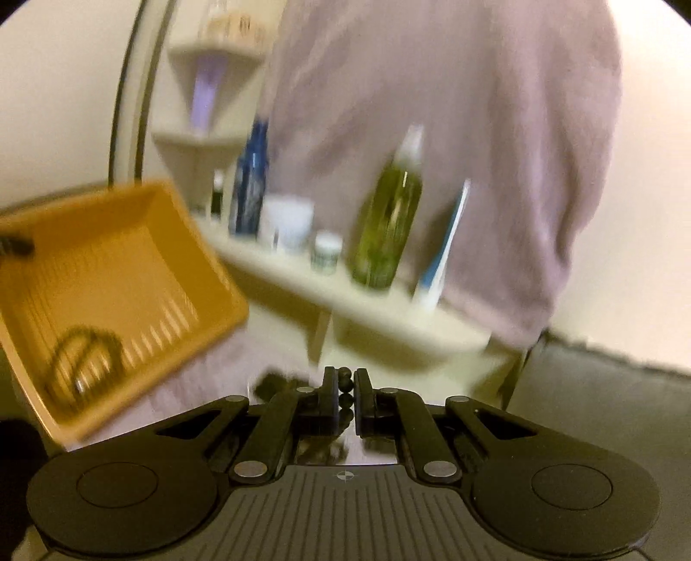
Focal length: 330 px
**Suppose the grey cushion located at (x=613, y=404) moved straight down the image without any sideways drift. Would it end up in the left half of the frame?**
No.

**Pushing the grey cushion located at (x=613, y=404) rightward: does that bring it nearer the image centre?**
No.

